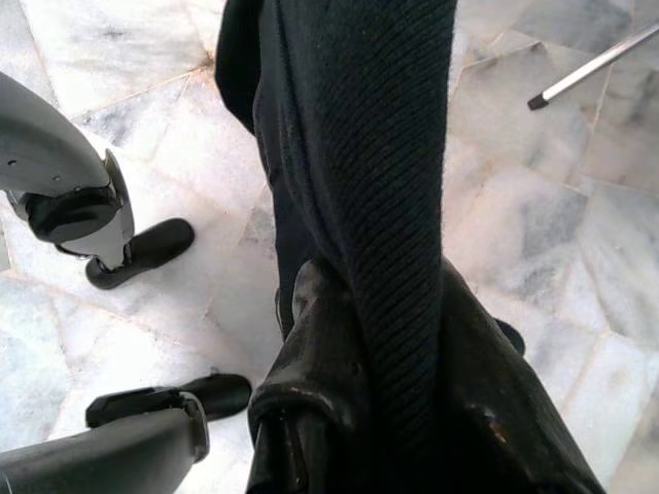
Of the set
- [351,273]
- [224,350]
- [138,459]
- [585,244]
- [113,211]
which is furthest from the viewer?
[585,244]

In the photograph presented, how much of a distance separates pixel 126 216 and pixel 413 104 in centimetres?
47.5

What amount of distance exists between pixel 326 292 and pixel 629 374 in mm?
931

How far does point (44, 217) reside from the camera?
1.205 ft

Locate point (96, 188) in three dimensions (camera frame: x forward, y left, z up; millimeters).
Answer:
(382, 215, 49)

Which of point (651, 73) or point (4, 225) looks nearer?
point (4, 225)

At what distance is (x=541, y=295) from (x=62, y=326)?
0.86 m

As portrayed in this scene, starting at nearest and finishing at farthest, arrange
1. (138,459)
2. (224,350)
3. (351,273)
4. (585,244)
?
(351,273), (138,459), (224,350), (585,244)

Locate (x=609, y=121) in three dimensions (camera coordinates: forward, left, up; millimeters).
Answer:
(903, -611, 262)

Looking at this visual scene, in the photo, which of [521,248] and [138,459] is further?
[521,248]

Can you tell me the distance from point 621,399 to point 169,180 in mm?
932

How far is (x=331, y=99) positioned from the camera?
0.06 metres

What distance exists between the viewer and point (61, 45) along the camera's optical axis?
848 mm

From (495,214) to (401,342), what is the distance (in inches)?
33.09

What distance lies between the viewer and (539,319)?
78.4 centimetres

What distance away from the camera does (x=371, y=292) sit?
0.06 meters

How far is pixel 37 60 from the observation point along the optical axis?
0.83 meters

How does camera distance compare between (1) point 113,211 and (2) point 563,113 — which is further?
(2) point 563,113

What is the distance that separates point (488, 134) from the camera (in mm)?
876

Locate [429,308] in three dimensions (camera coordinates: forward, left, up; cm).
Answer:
(5.9, -1.4, -0.9)

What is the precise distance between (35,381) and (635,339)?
3.514ft

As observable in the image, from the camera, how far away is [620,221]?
2.787 feet

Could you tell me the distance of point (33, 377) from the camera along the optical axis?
2.225ft
